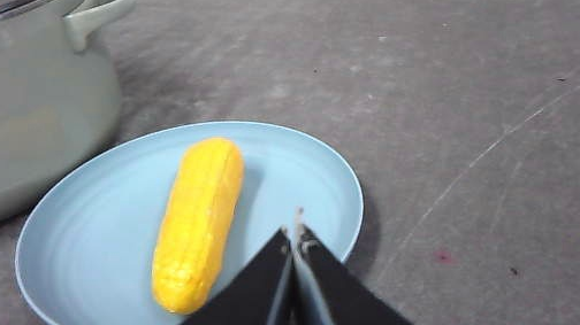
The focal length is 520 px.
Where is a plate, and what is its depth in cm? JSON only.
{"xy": [79, 245], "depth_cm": 31.4}
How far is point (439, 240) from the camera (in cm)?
30.5
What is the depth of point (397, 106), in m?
0.445
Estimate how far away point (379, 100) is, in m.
0.458
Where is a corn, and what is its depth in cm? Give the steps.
Location: (198, 222)
Edges: (163, 216), (228, 233)
Size in pixels = √((228 - 163)² + (233 - 216)²) = 67 px
True size ≈ 3.7 cm
Depth = focal length × true size / size in pixels = 520 × 3.7 / 67 = 28.7 cm
